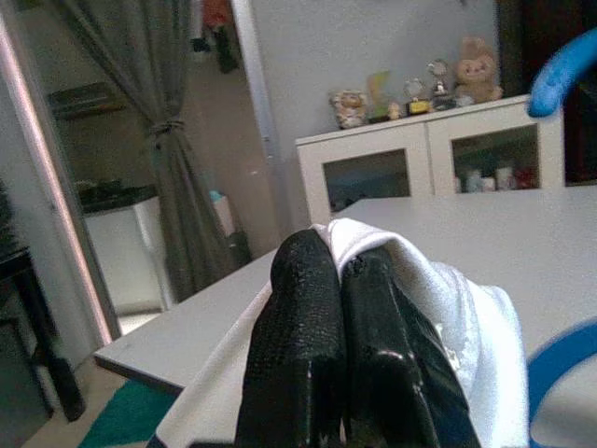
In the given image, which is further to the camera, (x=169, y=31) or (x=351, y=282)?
(x=169, y=31)

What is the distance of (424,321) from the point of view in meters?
0.072

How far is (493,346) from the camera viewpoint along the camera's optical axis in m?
0.097

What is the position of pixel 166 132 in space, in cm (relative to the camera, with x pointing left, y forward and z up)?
(47.9, 134.2, 32.8)

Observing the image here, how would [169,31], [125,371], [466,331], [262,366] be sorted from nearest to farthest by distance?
[262,366]
[466,331]
[125,371]
[169,31]

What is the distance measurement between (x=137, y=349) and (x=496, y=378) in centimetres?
41.8

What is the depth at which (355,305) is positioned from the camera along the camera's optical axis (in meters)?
0.068

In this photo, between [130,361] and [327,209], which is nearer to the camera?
[130,361]

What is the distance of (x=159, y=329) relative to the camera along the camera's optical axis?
18.26 inches

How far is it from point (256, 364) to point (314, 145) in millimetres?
1035

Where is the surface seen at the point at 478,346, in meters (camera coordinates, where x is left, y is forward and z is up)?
(-0.045, 0.095, -0.031)

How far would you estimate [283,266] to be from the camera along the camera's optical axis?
7.7 cm

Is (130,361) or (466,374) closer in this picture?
(466,374)

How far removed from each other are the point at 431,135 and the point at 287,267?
1077 millimetres

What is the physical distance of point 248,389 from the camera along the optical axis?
0.200 ft

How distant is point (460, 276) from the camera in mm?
97

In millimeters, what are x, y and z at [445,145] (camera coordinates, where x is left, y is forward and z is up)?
(-405, 1059, 222)

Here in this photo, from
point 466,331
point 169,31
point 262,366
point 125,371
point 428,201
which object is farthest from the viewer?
point 169,31

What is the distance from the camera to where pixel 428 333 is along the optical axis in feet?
0.226

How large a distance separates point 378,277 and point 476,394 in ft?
0.157

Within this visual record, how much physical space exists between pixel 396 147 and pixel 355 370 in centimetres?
106.6

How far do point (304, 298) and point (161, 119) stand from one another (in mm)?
1408

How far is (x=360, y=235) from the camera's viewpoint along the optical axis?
3.37 inches
